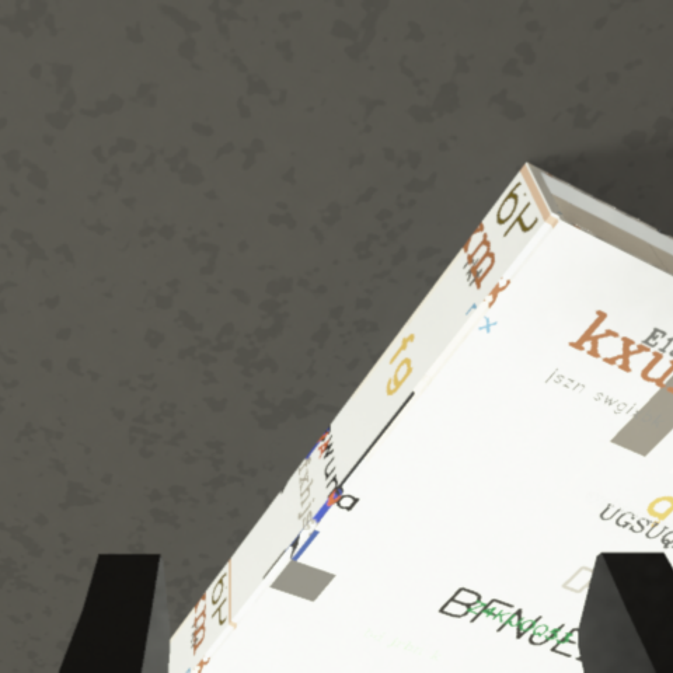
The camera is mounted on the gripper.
Report the distance the point at (x=248, y=170) lies ahead of the fingertips along the gripper's heading. (Unit: centimeters)

5.7

How far does the point at (x=248, y=170) sit to either side of the jaws? (Unit: centimeters) Use signs: + is right.

-1.4

How far to go forward till I'm level with the point at (x=391, y=561)? (Unit: centimeters)

4.2

